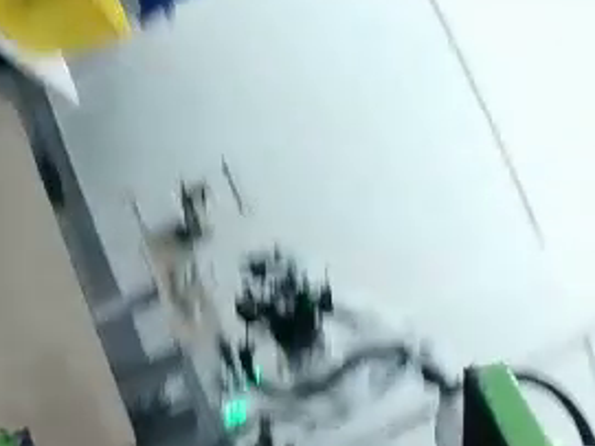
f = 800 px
Between pixel 9,350 and pixel 512,266, how much farther out is the latter?
[A] 6.8 ft [B] 10.5 ft
Answer:
B
What's the depth to pixel 367,284?
[A] 5.4 ft [B] 8.7 ft [C] 14.0 ft [D] 22.5 ft
Answer:
C
In this image, which is closer: pixel 64,350 or pixel 304,84?
[A] pixel 304,84 [B] pixel 64,350
Answer:
B
Need depth of pixel 317,170 from the camera.
[A] 27.5 ft [B] 7.2 ft [C] 14.0 ft
Answer:
C
What's the distance to pixel 433,49 from the camera position?
[A] 25.1 ft [B] 7.7 ft [C] 13.9 ft
Answer:
C
